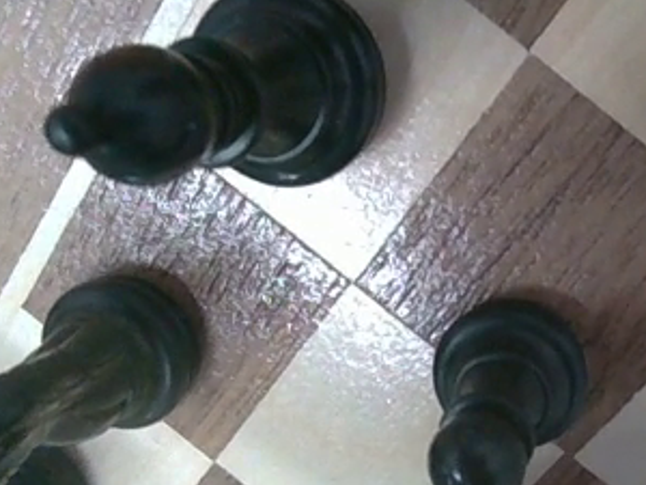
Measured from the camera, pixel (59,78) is 98 millimetres away.
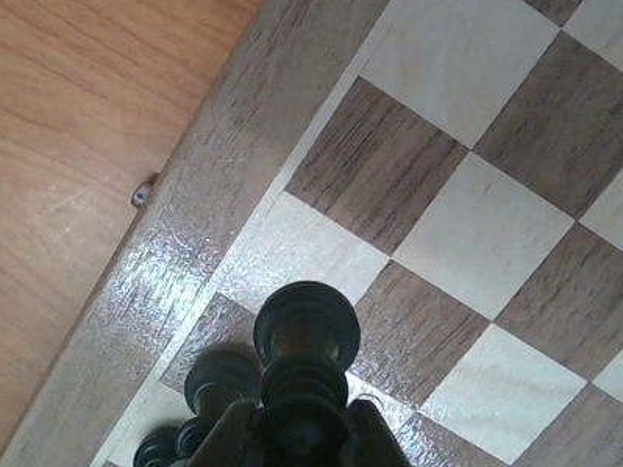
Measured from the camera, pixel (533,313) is 147 millimetres away.
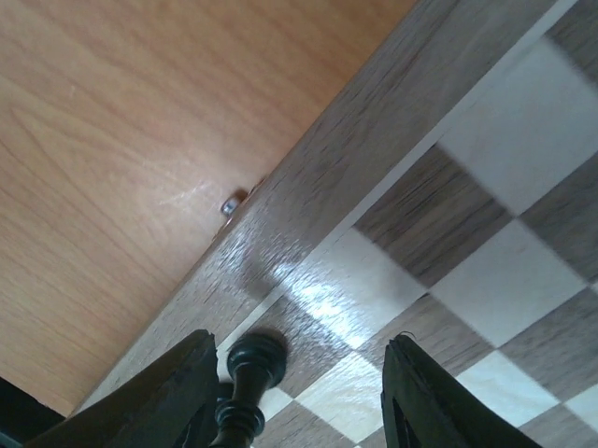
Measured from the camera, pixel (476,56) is 82 millimetres away.
